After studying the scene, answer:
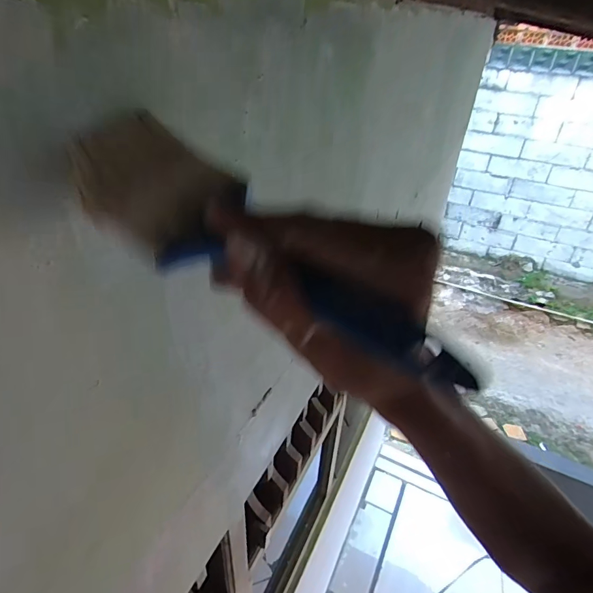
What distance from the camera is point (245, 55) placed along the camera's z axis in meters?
0.27

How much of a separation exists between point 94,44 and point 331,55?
10.22 inches

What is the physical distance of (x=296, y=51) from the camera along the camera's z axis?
31.9 centimetres

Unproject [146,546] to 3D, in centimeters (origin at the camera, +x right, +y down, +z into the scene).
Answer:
(-12.5, 20.9, 34.2)

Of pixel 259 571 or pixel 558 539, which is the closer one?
pixel 558 539

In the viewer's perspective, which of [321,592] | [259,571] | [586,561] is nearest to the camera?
[586,561]

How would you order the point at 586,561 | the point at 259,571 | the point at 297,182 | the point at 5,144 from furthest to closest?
the point at 259,571 > the point at 297,182 > the point at 586,561 > the point at 5,144

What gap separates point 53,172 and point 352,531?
9.440 ft

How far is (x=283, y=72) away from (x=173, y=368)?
23.9cm

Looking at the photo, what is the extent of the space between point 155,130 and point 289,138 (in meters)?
0.17

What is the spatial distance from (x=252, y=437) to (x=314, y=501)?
963mm

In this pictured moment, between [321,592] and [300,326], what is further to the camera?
[321,592]

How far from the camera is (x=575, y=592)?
0.28 m

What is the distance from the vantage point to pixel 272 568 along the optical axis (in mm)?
1223

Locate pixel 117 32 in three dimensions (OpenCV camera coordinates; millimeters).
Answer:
(-80, -117, 182)

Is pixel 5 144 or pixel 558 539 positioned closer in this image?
pixel 5 144

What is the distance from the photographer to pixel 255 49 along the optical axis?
272mm

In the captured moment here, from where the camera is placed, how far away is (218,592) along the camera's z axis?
67.7 cm

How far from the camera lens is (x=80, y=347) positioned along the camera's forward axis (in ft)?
0.71

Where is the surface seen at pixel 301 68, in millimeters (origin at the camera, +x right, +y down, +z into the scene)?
(4, -188, 337)

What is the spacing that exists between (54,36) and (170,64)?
0.07 metres

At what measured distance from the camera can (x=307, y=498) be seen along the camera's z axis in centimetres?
128.6

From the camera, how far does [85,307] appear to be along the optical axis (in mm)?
210
